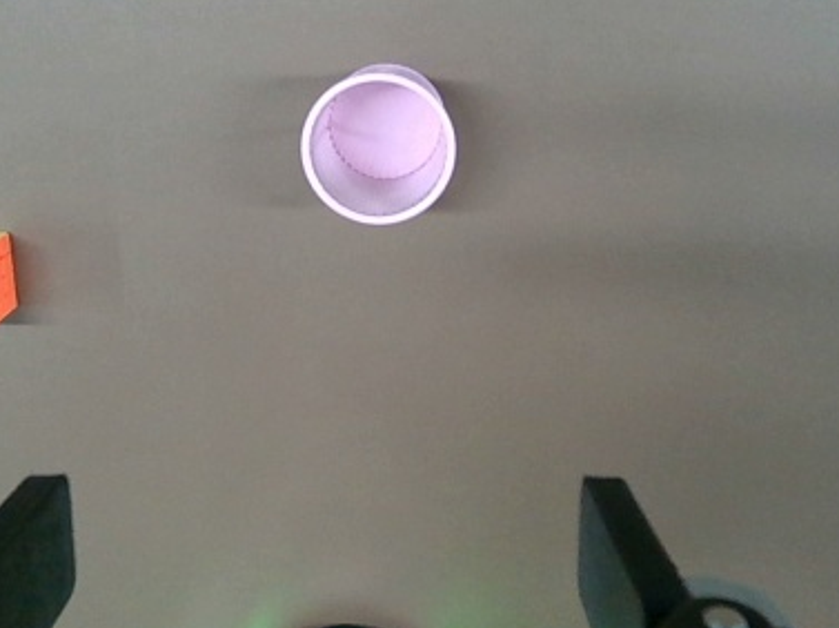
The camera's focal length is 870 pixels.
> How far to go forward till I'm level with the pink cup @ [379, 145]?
43.7cm.
